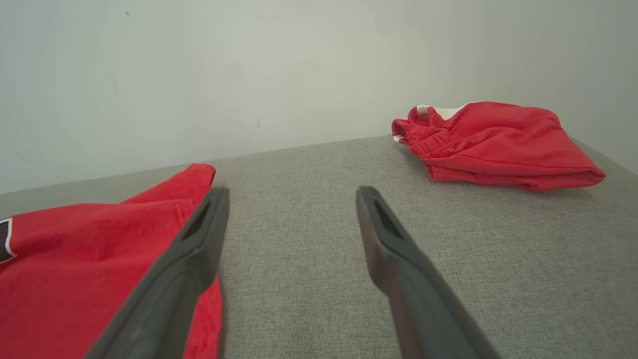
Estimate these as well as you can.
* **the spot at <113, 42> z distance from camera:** 55.7 cm
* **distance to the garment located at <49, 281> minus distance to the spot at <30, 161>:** -45.5 cm
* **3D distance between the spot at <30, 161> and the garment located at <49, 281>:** 65.2 cm
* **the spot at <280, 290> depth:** 23.4 cm
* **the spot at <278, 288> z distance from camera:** 23.5 cm
